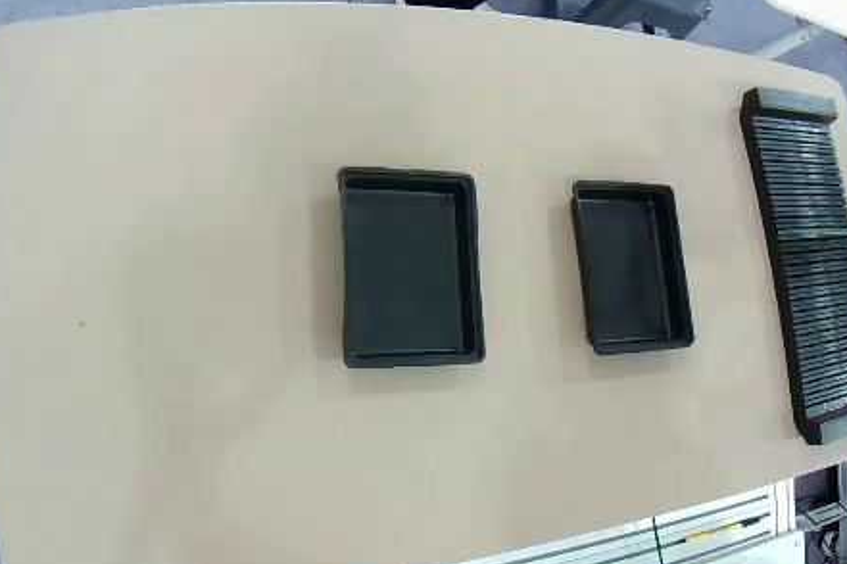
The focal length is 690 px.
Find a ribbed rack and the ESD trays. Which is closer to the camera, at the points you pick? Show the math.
Ribbed rack: pixel (815, 263), depth ≈ 84.3 cm
ESD trays: pixel (413, 267), depth ≈ 67.4 cm
Compare the depths: 67.4 < 84.3
Answer: ESD trays
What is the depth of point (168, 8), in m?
0.590
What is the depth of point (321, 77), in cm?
64.6
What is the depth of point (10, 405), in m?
0.545
